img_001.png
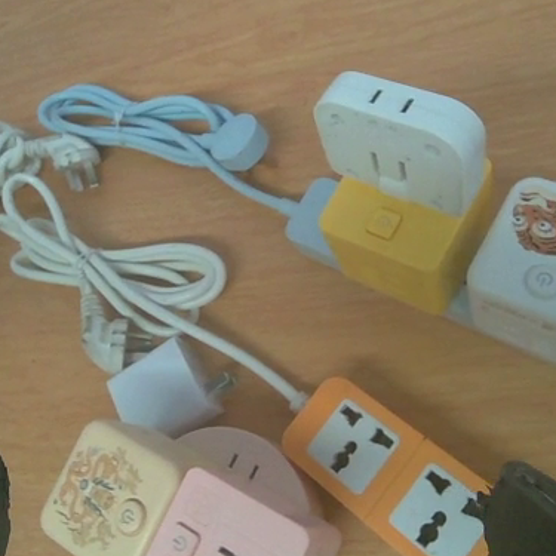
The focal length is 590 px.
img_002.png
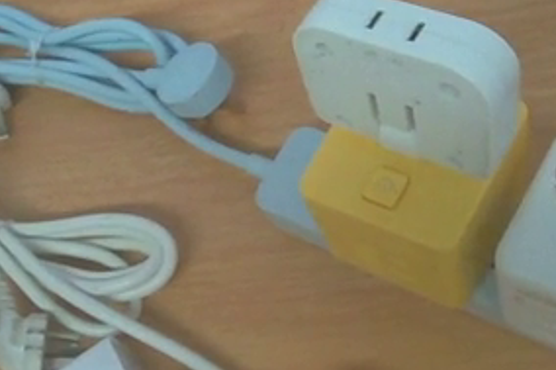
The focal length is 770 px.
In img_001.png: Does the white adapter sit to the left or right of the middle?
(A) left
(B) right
B
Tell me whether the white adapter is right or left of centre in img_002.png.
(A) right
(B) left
A
